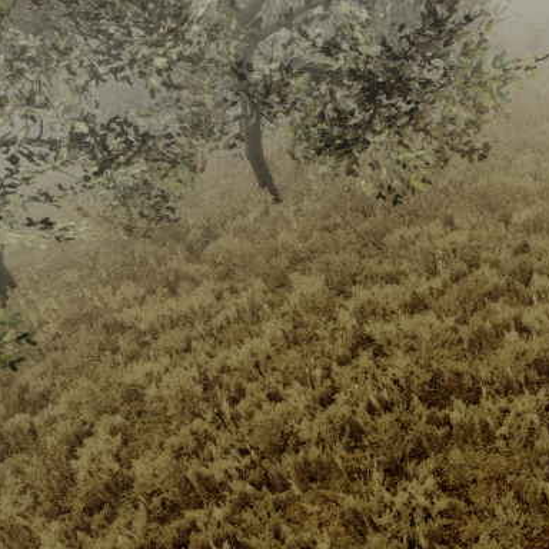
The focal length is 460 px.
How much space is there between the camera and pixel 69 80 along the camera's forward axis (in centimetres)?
649

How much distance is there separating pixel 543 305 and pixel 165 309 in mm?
5336

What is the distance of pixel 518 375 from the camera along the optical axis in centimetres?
442

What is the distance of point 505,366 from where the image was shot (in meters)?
4.58

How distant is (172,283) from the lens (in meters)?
8.89

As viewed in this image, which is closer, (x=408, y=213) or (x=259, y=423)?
(x=259, y=423)

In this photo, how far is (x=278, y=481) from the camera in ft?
14.8

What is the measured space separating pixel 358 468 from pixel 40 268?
32.6 ft

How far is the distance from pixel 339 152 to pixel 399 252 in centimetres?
188

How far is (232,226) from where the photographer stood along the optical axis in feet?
32.3

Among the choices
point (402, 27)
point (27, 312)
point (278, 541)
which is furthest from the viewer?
point (27, 312)

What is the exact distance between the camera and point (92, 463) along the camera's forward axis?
505 centimetres

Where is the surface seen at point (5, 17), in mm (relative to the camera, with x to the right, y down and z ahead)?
(-2898, -2800, 5139)

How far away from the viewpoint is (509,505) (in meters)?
3.76

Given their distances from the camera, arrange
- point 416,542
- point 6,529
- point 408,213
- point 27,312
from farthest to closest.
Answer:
point 408,213 > point 27,312 > point 6,529 > point 416,542

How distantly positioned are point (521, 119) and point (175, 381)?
439 inches

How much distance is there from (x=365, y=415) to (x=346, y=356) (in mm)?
1105

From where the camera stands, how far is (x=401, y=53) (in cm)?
628

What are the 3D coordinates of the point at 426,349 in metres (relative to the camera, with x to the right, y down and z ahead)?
(1.68, 0.81, 4.90)

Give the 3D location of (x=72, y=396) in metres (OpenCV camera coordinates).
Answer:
(-2.40, 1.46, 5.87)

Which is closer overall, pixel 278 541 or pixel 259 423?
pixel 278 541

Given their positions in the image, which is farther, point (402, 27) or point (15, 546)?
point (402, 27)

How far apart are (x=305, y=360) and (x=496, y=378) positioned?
2.17m
